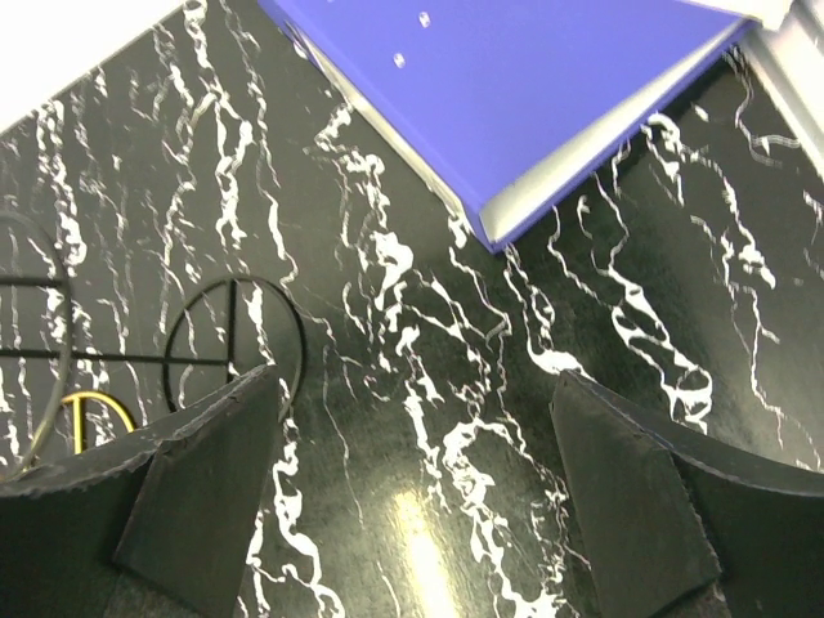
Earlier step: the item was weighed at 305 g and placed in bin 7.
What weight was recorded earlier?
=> 305 g
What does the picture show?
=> Two dark gripper fingers are over a black surface with white marble-like veins, with a blue box-like object at the top and round wire shapes on the left.
How far must the jaws travel forward to reach the level of the blue binder at pixel x=515, y=77? (in inches) Number only.
=> 8.4
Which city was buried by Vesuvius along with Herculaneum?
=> Pompeii was buried by the eruption of Vesuvius in AD 79.
Please report the left/right offset of the blue binder at pixel x=515, y=77 from the gripper. (in inches) Number only. Use signs: + is right.
=> 2.4
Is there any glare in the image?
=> Yes, near the bottom centre
